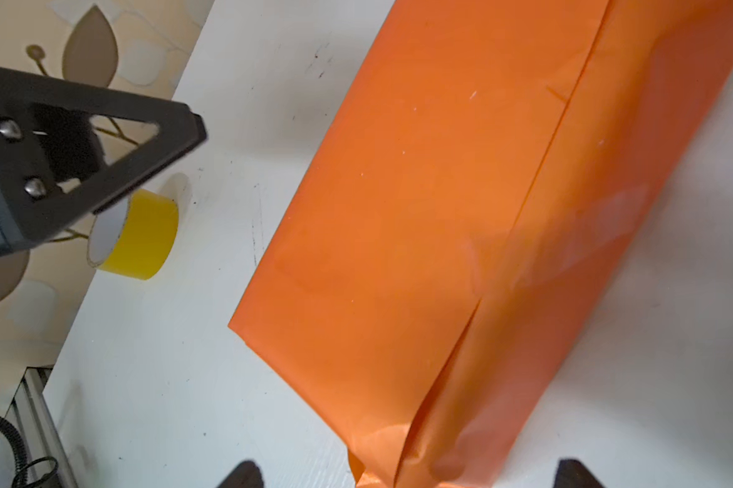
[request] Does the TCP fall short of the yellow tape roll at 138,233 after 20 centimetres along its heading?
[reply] Yep
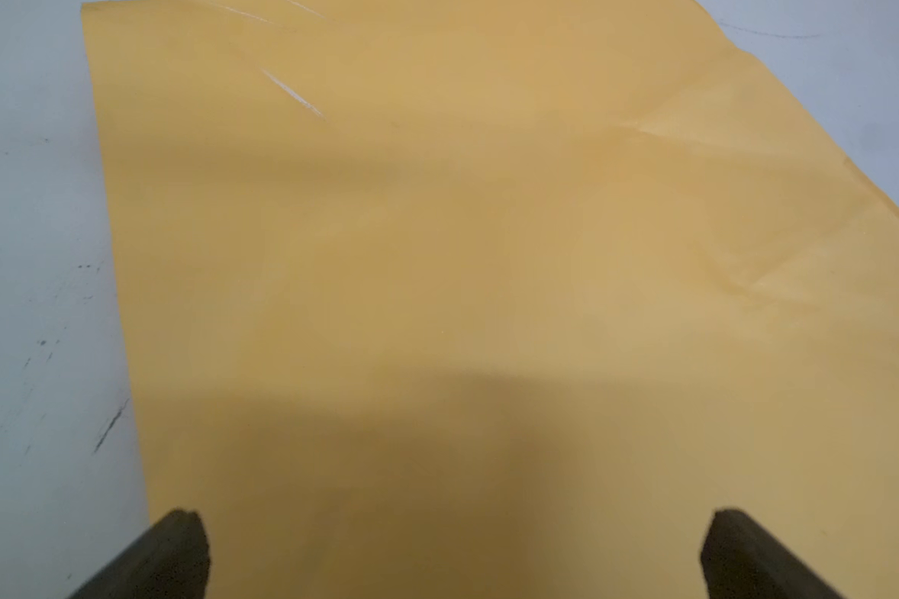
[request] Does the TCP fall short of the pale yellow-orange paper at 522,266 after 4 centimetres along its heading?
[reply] Yep
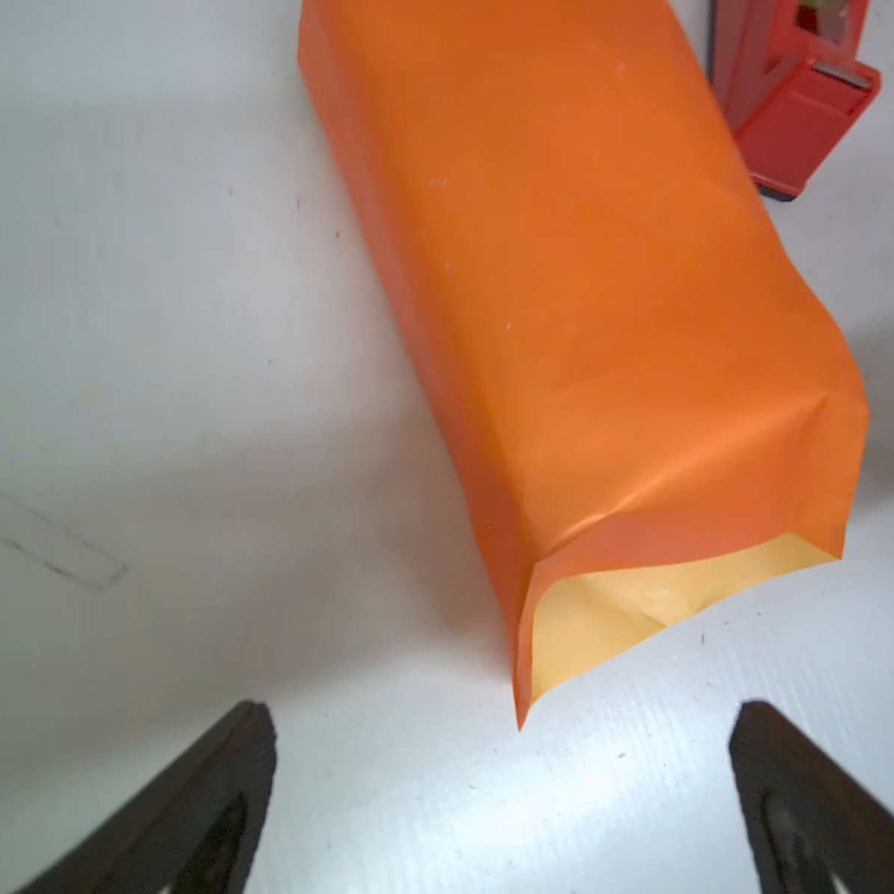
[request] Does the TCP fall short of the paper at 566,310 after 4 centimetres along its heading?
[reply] Yep
